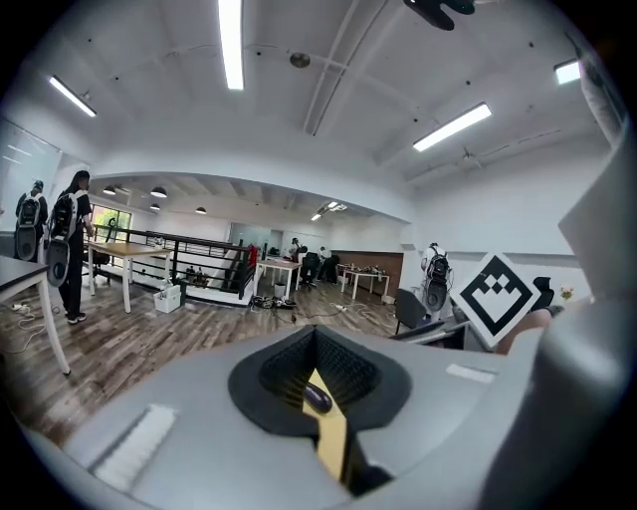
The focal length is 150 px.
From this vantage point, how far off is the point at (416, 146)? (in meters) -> 1.80
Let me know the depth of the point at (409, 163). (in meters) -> 2.90
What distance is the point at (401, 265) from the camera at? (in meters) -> 4.04
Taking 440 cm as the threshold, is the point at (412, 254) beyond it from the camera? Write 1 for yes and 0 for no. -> 0
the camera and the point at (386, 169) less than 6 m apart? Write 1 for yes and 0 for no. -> 1
